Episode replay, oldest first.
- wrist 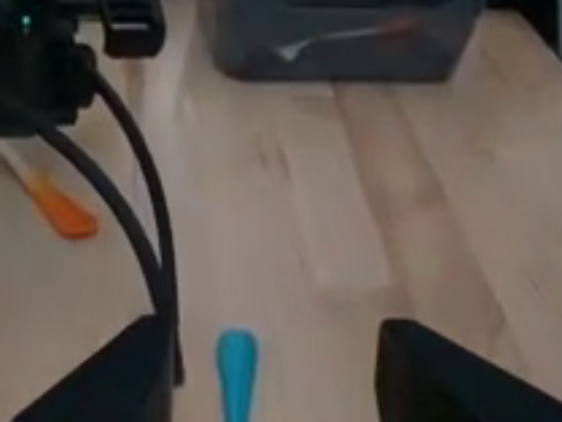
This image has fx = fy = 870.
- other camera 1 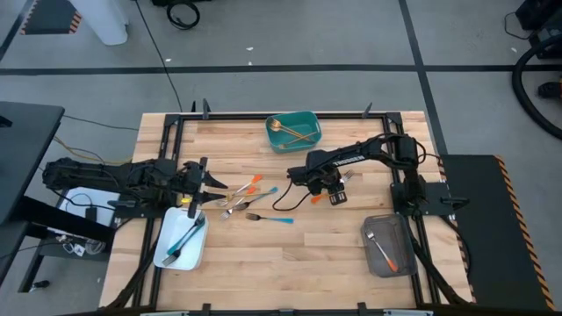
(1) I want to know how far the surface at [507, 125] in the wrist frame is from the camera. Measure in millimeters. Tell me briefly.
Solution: 600 millimetres, roughly.
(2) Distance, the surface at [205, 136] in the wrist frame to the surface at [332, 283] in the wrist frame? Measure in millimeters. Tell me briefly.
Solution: About 143 millimetres, straight-line.
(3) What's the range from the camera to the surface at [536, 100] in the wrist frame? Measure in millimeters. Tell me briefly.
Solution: Depth: 635 millimetres.
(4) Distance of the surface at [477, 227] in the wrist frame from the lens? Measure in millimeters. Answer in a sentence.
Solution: It's 502 millimetres away.
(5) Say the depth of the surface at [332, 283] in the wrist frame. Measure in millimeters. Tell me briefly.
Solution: Somewhere near 443 millimetres.
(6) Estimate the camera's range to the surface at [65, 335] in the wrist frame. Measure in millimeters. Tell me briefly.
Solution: 383 millimetres, roughly.
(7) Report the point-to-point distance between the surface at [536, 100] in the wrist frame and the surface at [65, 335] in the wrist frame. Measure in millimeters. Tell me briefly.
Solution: Close to 397 millimetres.
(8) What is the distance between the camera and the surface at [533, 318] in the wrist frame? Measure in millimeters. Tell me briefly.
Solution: Approximately 445 millimetres.
